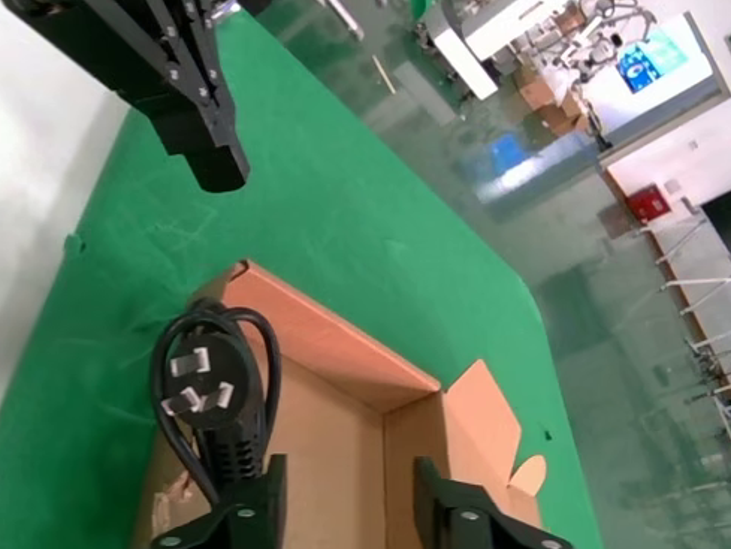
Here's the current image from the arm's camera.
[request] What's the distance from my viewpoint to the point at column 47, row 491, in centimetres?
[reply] around 22.9 cm
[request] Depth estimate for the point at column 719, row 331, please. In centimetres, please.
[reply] around 571.0 cm
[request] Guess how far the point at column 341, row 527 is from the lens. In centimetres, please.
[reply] around 34.7 cm
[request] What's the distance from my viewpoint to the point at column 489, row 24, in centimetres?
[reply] around 399.6 cm
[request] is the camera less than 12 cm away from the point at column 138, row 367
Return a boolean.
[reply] false
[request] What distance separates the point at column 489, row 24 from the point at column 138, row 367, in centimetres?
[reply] around 421.0 cm
